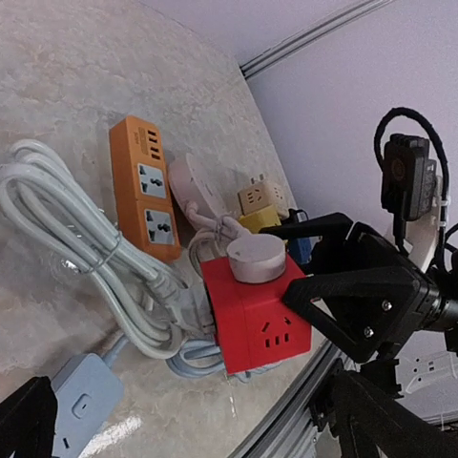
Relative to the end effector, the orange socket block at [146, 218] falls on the left.
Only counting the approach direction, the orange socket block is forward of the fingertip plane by 222 millimeters.
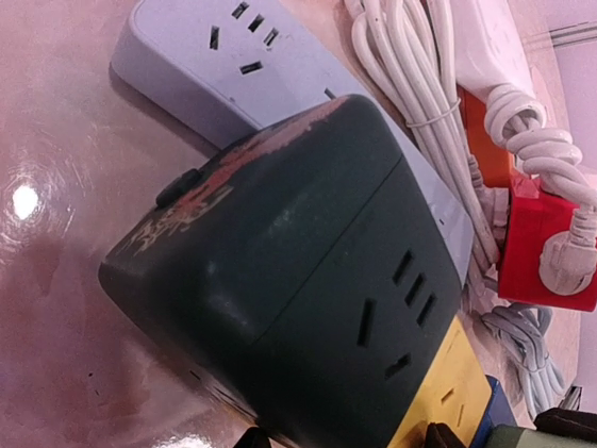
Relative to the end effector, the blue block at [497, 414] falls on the right.
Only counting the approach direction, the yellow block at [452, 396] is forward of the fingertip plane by 13 millimeters.
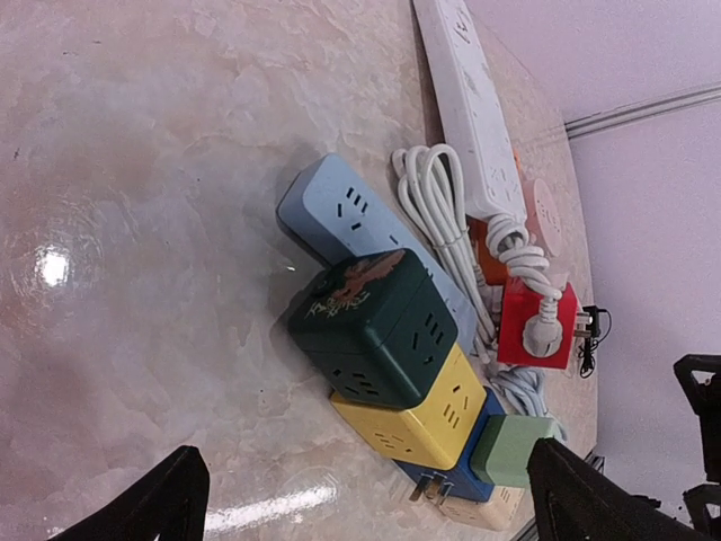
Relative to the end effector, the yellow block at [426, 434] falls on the right.
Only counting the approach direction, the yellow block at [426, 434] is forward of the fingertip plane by 73 millimeters.
